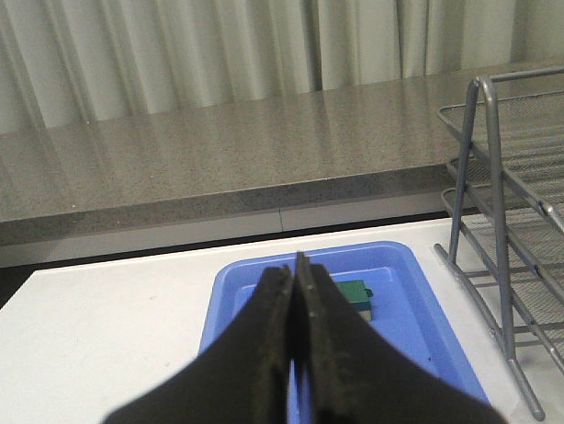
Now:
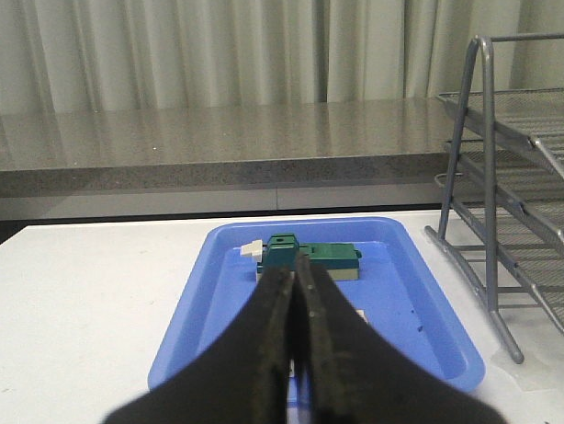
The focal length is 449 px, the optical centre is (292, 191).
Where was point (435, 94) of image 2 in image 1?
[434, 70]
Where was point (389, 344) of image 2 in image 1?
on the gripper
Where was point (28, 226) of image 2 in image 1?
[35, 272]
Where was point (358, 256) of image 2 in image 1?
[369, 295]
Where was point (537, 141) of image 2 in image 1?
[549, 208]
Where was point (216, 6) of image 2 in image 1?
[198, 2]
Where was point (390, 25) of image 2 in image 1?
[382, 4]
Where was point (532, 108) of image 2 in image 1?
[538, 116]
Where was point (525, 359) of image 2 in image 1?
[546, 415]
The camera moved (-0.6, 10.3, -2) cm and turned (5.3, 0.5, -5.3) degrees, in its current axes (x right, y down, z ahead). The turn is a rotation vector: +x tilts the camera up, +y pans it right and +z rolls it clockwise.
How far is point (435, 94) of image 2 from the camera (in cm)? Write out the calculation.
Same point in image 1: (434, 70)
Lens distortion: small
Corrected for the turn = (434, 70) rotated by (-5.3, -0.5, 5.3) degrees = (436, 127)
Shift in y = 127 - 94 = 33 px
Pixels from centre = 127 - 191 = -64 px
Depth = (focal length · move down - pixels from centre · move ahead) / shift = (449 · 10.3 - (-64) · (-2)) / 33 = (4624.7 - 128) / 33 = 4496.7 / 33 = 136.3 cm
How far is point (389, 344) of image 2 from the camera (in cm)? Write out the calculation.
Same point in image 1: it moves with the camera, so can't triangulate
Estimated depth ≈ 8.0 cm
